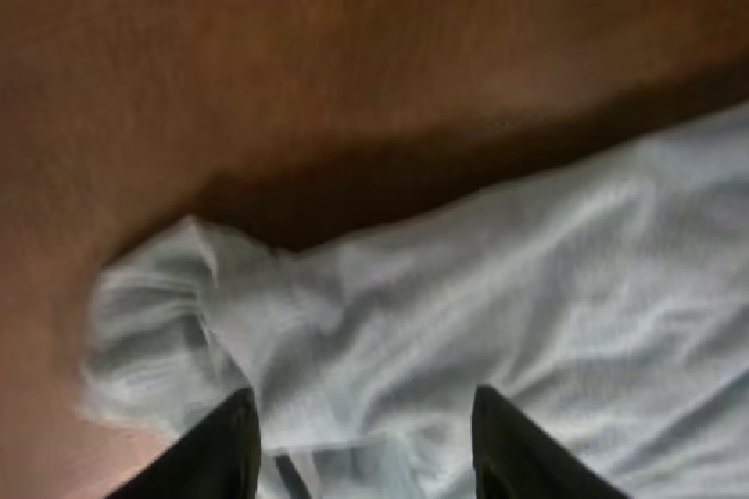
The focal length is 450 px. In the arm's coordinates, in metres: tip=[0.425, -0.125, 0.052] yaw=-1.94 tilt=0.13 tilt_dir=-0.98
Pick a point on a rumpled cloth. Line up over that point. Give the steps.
Rumpled cloth: at (548, 279)
Spot straight below the gripper: (355, 303)
Error right in the image ≈ 0.065 m
Error up in the image ≈ 0.004 m
Image right, in the arm's axes = (cos(yaw), sin(yaw)) = (cos(-1.94), sin(-1.94)) = (-0.361, -0.933)
Image up, in the arm's axes = (-sin(yaw), cos(yaw)) = (0.933, -0.361)
Move = error right * image right + error up * image up = 0.065 * (-0.361, -0.933) + 0.004 * (0.933, -0.361) = (-0.020, -0.062) m
Target = tip + move = (0.425, -0.125) + (-0.020, -0.062) = (0.405, -0.187) m
Distance to move = sqrt((-0.020)^2 + (-0.062)^2) = 0.065 m
Lined up to begin with (within 0.02 m)? 0.065 >= 0.02, so no
